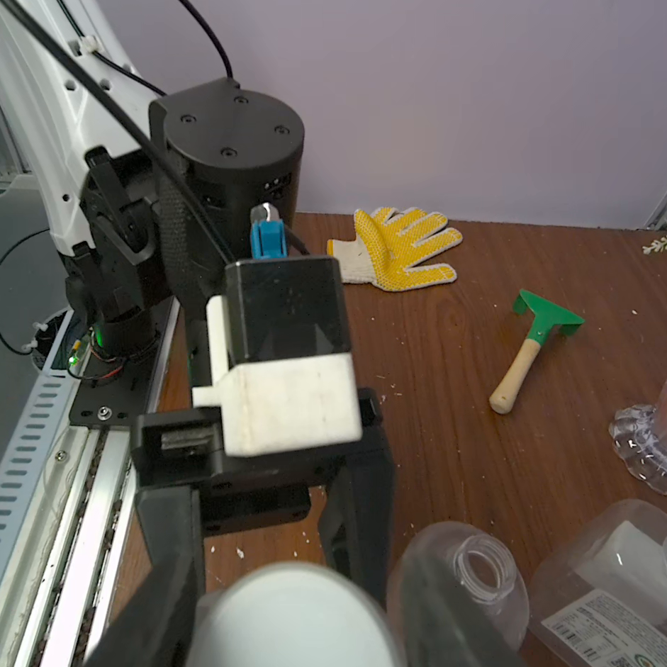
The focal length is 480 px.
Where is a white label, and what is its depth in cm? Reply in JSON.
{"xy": [612, 638], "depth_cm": 30.9}
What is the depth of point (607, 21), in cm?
56.3
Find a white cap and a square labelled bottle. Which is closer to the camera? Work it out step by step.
White cap: at (295, 659), depth: about 7.4 cm
Square labelled bottle: at (649, 600), depth: about 27.3 cm
Compare the depths: 7.4 < 27.3
Answer: white cap
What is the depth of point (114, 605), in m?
0.37
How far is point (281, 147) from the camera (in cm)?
21.8
